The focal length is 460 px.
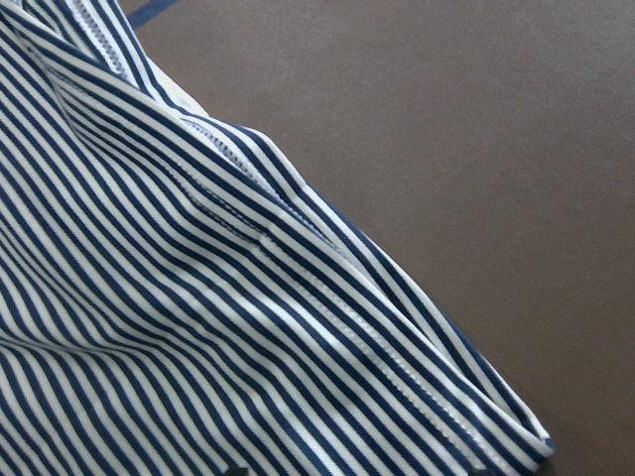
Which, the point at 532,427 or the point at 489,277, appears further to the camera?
the point at 489,277

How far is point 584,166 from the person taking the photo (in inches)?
7.14

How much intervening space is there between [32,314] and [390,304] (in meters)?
0.143

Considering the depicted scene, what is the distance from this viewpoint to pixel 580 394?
0.529 ft

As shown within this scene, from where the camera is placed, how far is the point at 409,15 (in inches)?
8.22

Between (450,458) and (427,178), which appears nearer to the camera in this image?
(450,458)

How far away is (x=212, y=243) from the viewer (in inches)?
6.96

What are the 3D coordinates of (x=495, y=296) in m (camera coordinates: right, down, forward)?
(0.067, 0.023, 0.174)

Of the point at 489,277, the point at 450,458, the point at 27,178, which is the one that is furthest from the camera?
the point at 27,178

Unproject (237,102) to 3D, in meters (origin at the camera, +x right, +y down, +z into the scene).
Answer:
(-0.037, -0.061, 0.210)

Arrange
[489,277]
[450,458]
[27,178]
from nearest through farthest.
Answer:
[450,458] → [489,277] → [27,178]

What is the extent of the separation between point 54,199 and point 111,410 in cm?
8.9

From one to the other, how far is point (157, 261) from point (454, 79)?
0.477 ft

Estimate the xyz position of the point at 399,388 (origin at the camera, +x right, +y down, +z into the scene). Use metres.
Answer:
(0.028, 0.054, 0.162)

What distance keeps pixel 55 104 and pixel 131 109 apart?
0.046 metres

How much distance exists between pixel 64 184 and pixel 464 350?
0.564ft

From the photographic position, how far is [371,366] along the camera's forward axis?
16.4 centimetres

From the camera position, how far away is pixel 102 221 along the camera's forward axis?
0.183 metres

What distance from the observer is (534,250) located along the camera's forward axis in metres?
0.176

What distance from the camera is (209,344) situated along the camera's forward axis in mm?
173

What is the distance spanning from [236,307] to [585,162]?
148mm

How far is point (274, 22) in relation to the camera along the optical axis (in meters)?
0.218

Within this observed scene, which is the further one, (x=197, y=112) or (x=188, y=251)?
(x=197, y=112)
